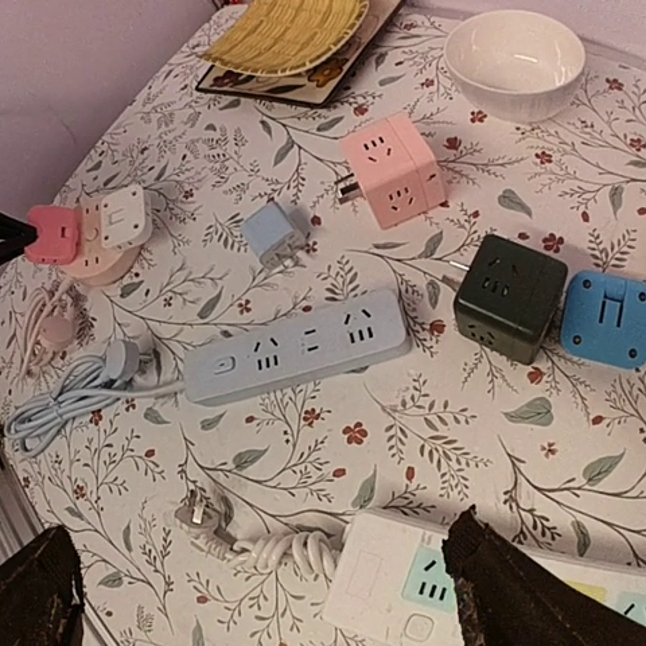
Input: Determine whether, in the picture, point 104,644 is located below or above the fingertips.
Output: below
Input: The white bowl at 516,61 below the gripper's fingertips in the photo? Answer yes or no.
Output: no
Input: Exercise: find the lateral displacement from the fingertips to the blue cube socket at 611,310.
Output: 220 mm right
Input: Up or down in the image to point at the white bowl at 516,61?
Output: up
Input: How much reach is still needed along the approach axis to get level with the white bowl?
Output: 318 mm
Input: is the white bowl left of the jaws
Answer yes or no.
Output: no
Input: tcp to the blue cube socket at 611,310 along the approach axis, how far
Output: 144 mm
